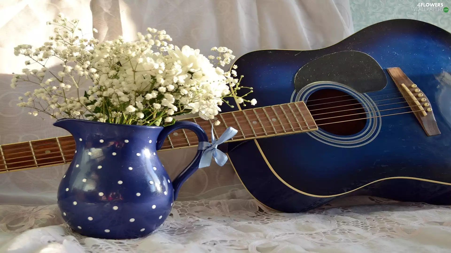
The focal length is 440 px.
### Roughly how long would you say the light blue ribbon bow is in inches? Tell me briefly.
About 2.6 inches.

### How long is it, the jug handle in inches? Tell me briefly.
close to 4.1 inches

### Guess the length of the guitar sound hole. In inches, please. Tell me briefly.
I make the guitar sound hole about 4.2 inches.

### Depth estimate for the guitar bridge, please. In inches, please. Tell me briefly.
About 27.5 inches.

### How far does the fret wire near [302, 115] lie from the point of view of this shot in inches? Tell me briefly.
That's 26.4 inches.

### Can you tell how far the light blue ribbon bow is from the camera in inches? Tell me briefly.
22.7 inches or so.

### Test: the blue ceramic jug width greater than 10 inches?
No.

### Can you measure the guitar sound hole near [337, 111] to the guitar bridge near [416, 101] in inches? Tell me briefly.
roughly 5.1 inches

